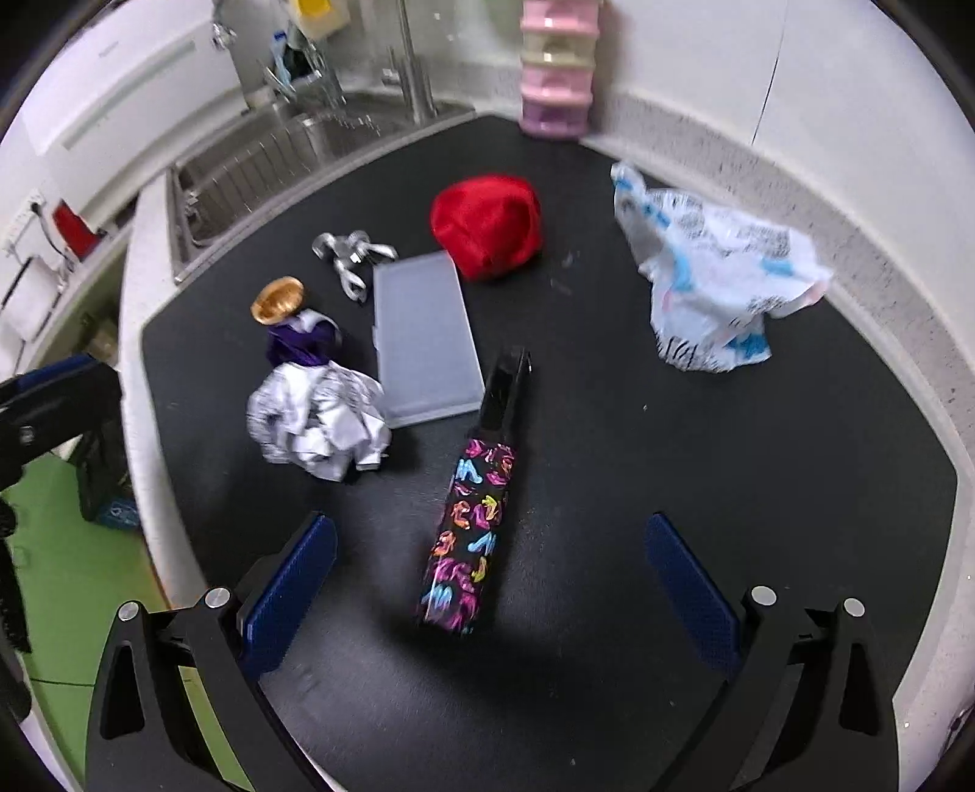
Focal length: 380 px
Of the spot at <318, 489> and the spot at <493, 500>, the spot at <318, 489> is lower.
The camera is 16 cm above the countertop.
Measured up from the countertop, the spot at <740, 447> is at 0 cm.
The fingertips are 3 cm off the countertop.
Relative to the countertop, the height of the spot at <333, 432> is 4 cm.
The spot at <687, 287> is 6 cm above the countertop.
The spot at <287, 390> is 4 cm above the countertop.
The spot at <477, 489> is 2 cm above the countertop.
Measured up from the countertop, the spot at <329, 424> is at 4 cm.
